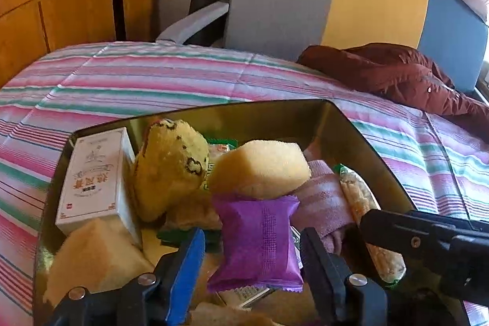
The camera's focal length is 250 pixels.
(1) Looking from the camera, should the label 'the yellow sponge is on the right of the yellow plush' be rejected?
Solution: no
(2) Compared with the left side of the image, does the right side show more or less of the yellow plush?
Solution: less
